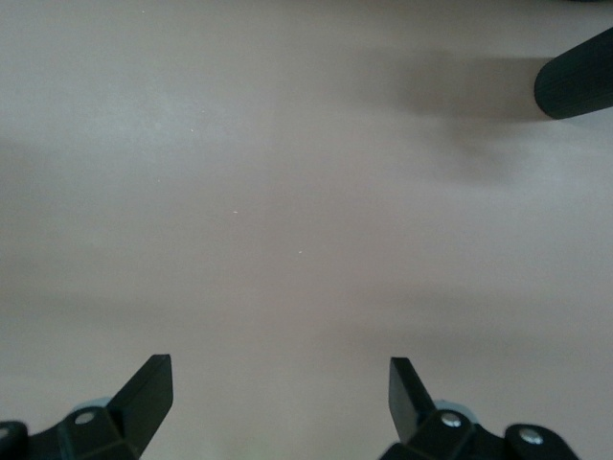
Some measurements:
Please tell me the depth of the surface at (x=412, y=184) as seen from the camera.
59.3 cm
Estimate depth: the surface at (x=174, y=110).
57.6 cm
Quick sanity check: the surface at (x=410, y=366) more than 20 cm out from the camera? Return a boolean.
false
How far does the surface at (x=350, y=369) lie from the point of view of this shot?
62.8 cm
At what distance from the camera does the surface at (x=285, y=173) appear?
58.9 cm
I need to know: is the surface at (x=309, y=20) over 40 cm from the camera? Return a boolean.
true
